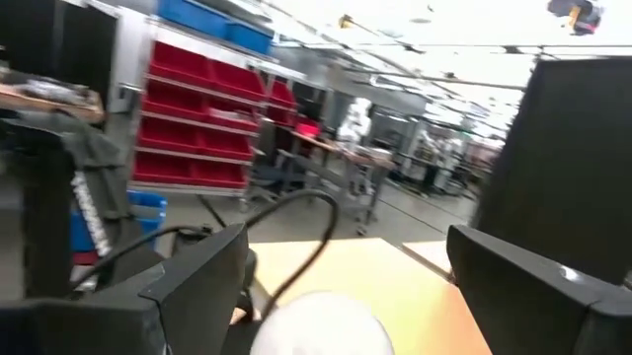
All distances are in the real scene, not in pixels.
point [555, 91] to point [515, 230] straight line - 48.8 cm.
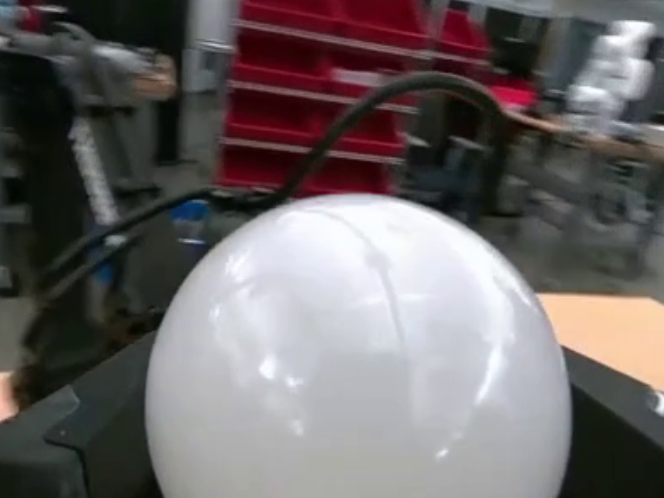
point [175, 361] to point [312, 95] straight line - 336.2 cm.
